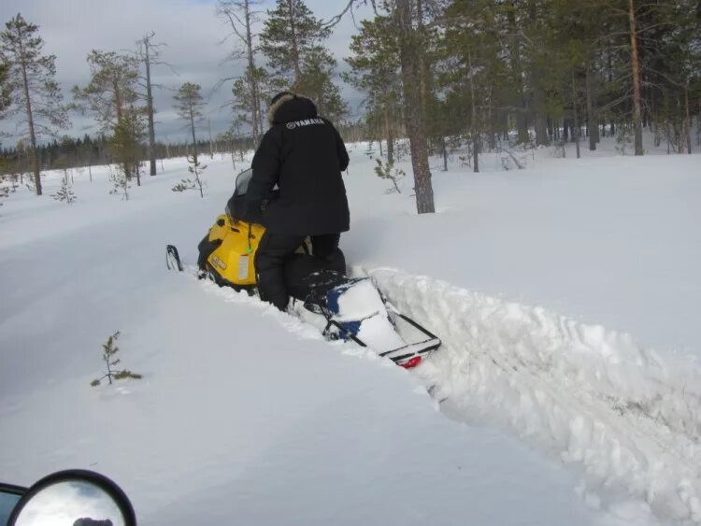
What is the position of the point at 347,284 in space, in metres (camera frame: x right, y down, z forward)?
(-0.03, 0.17, 3.71)

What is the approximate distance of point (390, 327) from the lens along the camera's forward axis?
3412 mm

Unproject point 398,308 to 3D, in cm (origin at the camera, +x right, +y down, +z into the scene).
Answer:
(43, 41, 427)

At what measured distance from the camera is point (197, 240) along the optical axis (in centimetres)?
804

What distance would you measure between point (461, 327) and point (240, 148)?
36.7 metres

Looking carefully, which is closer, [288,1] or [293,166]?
[293,166]

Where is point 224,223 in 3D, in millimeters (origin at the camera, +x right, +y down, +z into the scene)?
(-1304, -407, 4969)

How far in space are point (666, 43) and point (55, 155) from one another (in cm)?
7825

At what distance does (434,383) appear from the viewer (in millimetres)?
3240

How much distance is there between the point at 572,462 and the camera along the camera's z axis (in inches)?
94.0

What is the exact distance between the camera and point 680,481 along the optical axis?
2.14 metres

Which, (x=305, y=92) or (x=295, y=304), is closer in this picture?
(x=295, y=304)

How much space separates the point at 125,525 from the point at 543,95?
22451 mm

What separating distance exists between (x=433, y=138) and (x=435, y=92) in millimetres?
2021

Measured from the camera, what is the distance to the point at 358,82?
1373cm

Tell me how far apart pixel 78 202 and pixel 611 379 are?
20.9 meters

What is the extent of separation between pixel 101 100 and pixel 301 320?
32.2m

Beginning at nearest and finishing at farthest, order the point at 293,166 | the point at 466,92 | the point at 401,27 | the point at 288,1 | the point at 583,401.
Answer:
the point at 583,401 < the point at 293,166 < the point at 401,27 < the point at 466,92 < the point at 288,1

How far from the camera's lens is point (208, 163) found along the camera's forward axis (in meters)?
38.0

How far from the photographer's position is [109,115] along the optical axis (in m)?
30.4

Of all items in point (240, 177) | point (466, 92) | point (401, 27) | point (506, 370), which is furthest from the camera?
point (466, 92)

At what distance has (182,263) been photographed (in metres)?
6.39

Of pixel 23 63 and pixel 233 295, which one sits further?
pixel 23 63
